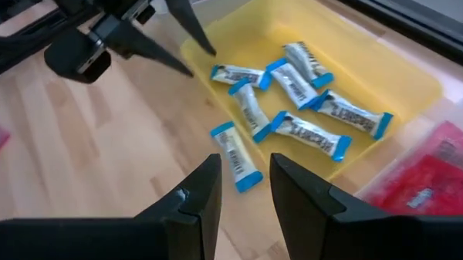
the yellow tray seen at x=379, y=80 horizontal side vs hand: right
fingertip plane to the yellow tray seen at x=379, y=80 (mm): 216
